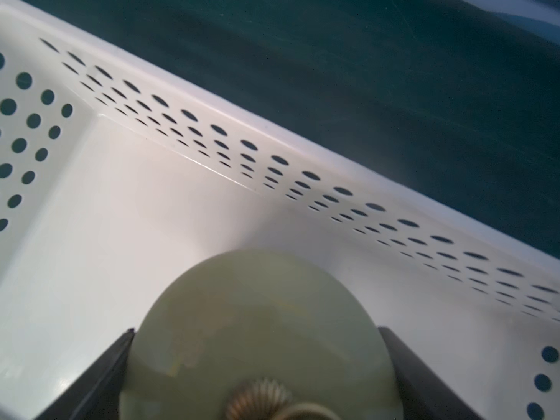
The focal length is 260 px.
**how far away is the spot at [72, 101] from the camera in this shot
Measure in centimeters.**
13.3 cm

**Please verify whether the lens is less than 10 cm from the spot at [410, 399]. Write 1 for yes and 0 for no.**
1

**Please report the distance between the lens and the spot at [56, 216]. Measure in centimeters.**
14.9 cm

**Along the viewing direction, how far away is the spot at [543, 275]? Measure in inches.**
4.1 in

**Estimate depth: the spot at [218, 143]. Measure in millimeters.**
120 mm

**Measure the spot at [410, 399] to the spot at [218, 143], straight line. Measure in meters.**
0.110 m

